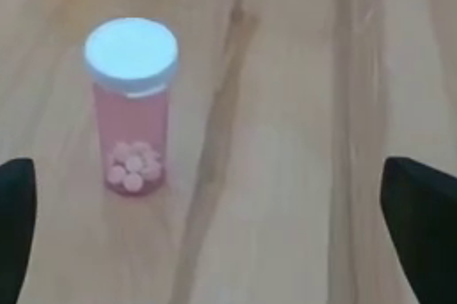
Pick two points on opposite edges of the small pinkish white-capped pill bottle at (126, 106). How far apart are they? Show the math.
Physical size: about 2.2 cm
Edges: (94, 106), (167, 106)
Size in pixels = 167 - 94 = 73 px
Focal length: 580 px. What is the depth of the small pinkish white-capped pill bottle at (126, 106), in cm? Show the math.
Depth = focal length * physical size / size in pixels = 580 * 2.2 / 73 = 17.5 cm
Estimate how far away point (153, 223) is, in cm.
19.3
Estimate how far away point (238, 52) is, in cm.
25.1
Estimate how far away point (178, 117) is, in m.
0.225
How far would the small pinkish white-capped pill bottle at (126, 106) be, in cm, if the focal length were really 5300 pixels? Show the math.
Depth = focal length * physical size / size in pixels = 5300 * 2.2 / 73 = 159.7 cm
